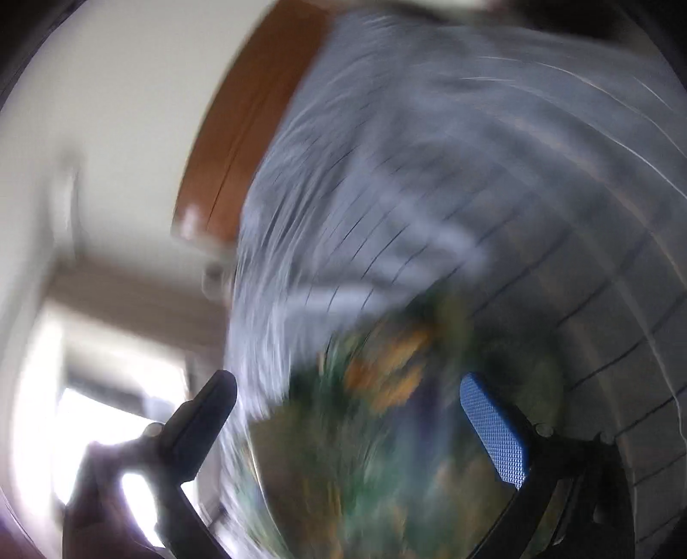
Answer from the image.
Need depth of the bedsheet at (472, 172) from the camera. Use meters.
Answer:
About 0.253 m.
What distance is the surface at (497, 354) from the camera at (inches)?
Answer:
About 7.4 in.
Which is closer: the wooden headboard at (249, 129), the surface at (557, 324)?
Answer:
The surface at (557, 324).
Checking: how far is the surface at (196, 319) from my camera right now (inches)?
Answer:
About 84.8 in.
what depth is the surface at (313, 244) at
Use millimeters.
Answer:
About 594 mm.
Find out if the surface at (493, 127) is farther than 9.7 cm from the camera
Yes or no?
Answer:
Yes.
